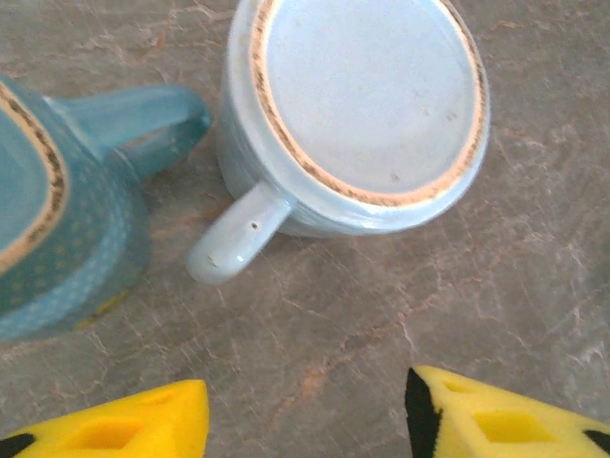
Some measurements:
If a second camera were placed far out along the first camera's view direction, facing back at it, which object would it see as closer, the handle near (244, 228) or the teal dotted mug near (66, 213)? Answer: the handle
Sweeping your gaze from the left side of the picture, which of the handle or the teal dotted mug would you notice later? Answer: the handle
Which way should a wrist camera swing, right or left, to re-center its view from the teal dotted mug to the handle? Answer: right
